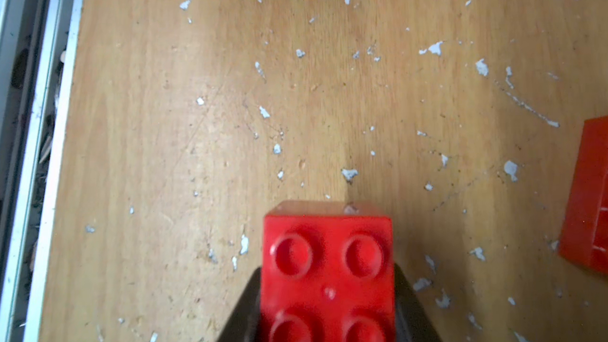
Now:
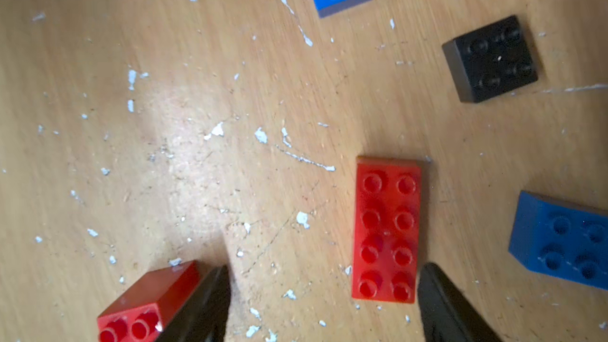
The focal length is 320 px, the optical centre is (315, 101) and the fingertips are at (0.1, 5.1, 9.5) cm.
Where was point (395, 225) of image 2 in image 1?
out of view
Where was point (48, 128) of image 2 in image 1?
out of view
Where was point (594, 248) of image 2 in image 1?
out of view
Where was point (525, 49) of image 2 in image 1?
out of view
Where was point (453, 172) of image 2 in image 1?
out of view
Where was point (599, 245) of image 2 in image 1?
out of view
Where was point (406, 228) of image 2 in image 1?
out of view
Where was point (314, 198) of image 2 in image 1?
[528, 151]
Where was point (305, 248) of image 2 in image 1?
[508, 204]
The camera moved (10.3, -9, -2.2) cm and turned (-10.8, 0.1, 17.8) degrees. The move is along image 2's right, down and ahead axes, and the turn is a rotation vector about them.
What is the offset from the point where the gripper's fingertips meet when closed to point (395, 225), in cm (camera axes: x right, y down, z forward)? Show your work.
In image 1: out of view, so can't triangulate
Depth by eye ~ 15.3 cm
Right of the camera ~ 3.8 cm
Down from the camera ~ 5.5 cm
From the fingertips = (right, down, depth) - fingertips = (3.8, 5.5, 15.3) - (0.1, 5.1, 9.5) = (3.7, 0.4, 5.8) cm
Between the fingers? no
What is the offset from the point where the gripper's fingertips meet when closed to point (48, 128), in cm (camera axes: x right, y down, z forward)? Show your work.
In image 1: out of view, so can't triangulate
Depth by eye ~ 19.0 cm
Right of the camera = (x - centre x) * depth / focal length = (48 - 315) * 19.0 / 320 = -15.9 cm
Down from the camera = (y - centre y) * depth / focal length = (128 - 101) * 19.0 / 320 = 1.6 cm
From the fingertips = (right, down, depth) - fingertips = (-15.9, 1.6, 19.0) - (0.1, 5.1, 9.5) = (-16.0, -3.5, 9.5) cm
Between the fingers? no
